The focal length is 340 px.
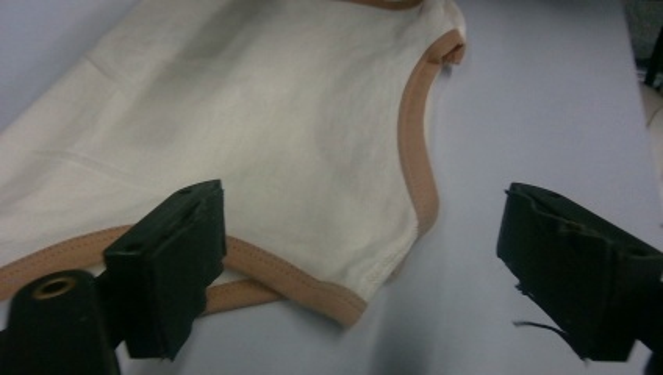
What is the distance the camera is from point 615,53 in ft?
0.69

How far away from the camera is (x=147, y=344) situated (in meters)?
0.07

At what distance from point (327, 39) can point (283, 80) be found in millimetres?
45

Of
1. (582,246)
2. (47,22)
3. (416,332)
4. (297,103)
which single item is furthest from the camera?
(47,22)

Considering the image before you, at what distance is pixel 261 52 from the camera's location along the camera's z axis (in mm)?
215

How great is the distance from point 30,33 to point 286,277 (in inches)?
9.99

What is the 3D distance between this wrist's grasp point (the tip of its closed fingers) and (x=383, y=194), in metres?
0.05

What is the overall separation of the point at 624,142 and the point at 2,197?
31.2 centimetres

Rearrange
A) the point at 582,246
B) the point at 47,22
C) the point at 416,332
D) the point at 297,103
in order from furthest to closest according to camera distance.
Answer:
the point at 47,22 > the point at 297,103 > the point at 416,332 > the point at 582,246

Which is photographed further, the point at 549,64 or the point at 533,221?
the point at 549,64

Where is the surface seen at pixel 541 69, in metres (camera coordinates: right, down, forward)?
(0.127, -0.072, 0.203)

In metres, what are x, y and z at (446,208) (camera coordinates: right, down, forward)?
(0.053, 0.009, 0.156)

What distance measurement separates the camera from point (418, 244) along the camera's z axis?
0.482 feet

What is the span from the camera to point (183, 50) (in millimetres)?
218

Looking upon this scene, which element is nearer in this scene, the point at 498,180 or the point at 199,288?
the point at 199,288

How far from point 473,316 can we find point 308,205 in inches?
3.23

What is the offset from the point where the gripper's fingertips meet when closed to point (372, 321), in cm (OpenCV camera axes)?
(0.6, 4.4, 1.7)

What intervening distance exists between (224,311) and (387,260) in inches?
2.72

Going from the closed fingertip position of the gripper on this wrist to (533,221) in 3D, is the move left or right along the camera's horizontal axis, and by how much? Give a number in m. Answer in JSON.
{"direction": "right", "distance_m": 0.039}

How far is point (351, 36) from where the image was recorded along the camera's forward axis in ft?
0.73

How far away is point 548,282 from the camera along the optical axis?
7.7cm

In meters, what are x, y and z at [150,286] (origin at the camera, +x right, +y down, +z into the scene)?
(-0.034, 0.018, 0.063)

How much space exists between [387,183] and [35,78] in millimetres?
224

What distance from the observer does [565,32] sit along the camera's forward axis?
223mm

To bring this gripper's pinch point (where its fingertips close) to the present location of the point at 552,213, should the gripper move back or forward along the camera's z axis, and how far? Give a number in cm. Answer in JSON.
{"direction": "back", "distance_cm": 3.5}

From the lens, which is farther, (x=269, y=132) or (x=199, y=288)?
(x=269, y=132)

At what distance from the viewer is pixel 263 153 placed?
173mm
